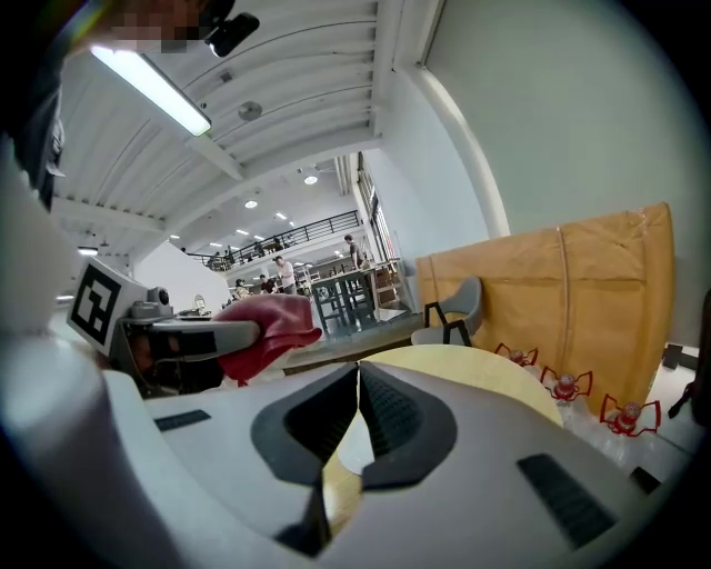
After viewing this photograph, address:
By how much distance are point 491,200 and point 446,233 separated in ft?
1.708

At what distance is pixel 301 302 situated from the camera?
226 millimetres

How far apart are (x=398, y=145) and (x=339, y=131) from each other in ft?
3.000

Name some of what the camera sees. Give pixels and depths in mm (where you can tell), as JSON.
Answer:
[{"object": "plate", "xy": [350, 443]}, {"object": "cloth", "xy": [266, 327], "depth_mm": 166}]

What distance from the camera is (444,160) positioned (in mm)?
982

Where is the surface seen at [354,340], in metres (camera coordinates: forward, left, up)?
(2.031, 0.034, -0.799)

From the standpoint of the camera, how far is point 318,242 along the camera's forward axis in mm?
4838

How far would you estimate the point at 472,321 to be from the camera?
0.835 m

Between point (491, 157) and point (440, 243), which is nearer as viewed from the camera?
point (491, 157)

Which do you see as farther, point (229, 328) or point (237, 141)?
point (237, 141)

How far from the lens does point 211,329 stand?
11.9 centimetres

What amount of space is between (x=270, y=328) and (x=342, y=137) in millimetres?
2584

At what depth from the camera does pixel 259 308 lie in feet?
0.553

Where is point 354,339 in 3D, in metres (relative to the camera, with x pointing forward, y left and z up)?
(2.052, 0.035, -0.791)

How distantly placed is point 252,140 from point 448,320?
2.938m

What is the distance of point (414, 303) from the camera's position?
219.3 cm

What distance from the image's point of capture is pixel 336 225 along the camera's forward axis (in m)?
4.843

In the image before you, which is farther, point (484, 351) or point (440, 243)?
point (440, 243)
